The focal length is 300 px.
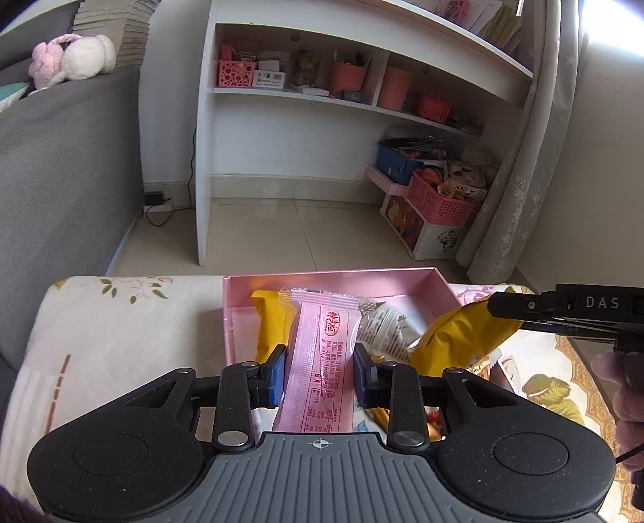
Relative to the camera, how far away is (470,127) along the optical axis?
0.912 m

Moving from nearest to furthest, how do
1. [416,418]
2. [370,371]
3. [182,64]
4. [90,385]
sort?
[416,418] → [370,371] → [90,385] → [182,64]

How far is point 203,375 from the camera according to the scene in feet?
0.800

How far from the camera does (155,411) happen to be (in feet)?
0.211

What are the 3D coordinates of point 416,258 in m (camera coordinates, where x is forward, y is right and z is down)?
(1.032, 0.335, -0.070)

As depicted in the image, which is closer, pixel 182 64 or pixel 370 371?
pixel 370 371

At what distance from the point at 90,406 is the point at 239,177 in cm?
100.5

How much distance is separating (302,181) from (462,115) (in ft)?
2.221

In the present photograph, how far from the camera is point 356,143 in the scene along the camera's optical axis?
3.540 feet

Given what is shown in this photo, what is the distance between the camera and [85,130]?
0.402 metres

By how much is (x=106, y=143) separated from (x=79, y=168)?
15.1 cm

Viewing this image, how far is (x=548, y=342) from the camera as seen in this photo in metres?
0.360

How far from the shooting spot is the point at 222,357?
0.861 ft

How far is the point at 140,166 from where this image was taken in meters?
0.811

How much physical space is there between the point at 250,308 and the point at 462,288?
0.307 m

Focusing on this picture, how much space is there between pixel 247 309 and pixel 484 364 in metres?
0.245

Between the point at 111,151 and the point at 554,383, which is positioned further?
the point at 111,151

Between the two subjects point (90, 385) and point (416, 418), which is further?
point (90, 385)

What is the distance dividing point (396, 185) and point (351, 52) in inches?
19.56

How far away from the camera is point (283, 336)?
24.5 cm

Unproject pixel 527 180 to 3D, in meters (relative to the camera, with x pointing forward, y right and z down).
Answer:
(0.672, 0.581, -0.277)

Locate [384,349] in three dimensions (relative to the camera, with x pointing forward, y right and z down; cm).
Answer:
(25.8, 5.5, 6.3)

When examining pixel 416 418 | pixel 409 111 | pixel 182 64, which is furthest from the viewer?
pixel 409 111
